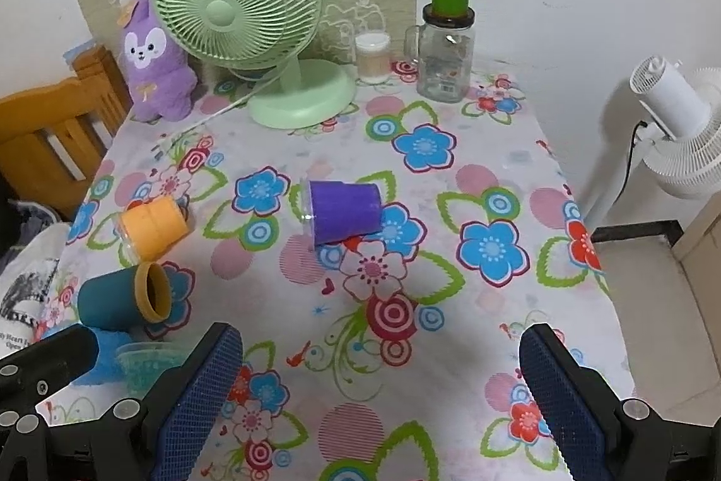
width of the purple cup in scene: 7.2cm.
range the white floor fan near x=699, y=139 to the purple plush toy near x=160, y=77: 94.6cm.
